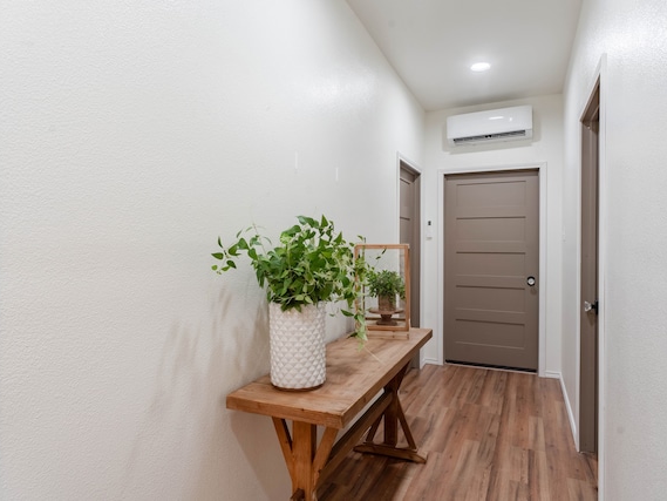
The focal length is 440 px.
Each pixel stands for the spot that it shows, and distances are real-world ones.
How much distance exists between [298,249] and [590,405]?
2146mm

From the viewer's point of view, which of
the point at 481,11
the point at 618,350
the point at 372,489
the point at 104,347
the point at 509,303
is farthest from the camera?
the point at 509,303

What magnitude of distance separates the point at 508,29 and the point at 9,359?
3.15m

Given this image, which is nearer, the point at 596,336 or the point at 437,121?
the point at 596,336

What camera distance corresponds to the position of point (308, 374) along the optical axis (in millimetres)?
1509

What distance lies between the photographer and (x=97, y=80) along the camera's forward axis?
1074mm

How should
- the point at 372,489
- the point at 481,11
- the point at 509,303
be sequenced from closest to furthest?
1. the point at 372,489
2. the point at 481,11
3. the point at 509,303

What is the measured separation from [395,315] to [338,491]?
960mm

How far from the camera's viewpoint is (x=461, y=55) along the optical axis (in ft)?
10.7

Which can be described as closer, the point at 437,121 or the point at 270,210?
the point at 270,210

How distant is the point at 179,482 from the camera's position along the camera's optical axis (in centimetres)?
133

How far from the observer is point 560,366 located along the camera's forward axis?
4.00 m

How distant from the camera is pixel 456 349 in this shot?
4.47m

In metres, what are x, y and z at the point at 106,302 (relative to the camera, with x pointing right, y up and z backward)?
(-0.57, -0.13, -1.09)

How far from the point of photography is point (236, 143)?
1.60m

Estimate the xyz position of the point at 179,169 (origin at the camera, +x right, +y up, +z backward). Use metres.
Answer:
(-0.47, 0.25, -1.33)

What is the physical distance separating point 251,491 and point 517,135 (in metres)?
3.73

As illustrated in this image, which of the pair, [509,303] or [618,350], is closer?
[618,350]

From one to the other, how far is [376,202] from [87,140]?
2290 mm

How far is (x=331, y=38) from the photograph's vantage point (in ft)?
7.75

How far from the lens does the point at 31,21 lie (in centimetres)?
93

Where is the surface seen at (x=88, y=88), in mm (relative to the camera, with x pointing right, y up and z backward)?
(-587, 387, -1050)

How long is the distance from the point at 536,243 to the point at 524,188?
53 centimetres
